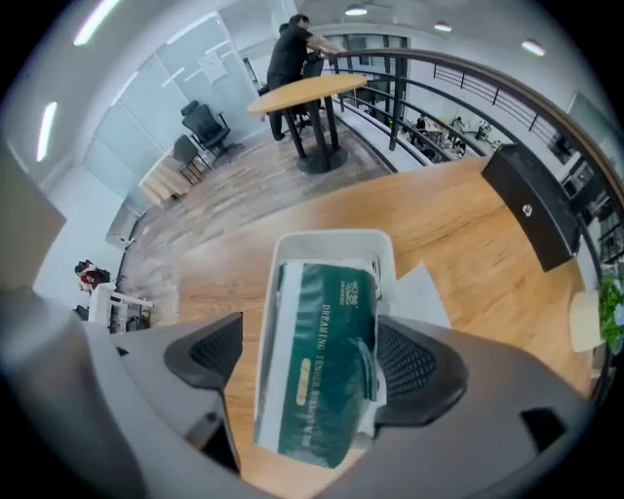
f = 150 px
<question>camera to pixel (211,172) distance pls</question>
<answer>231.8 cm</answer>
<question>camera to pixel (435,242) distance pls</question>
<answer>17.4 cm</answer>
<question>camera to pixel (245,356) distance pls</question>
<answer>17.7 cm</answer>
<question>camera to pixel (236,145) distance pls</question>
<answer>252.1 cm</answer>
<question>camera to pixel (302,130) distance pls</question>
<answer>195.9 cm</answer>
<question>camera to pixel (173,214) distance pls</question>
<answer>214.5 cm</answer>
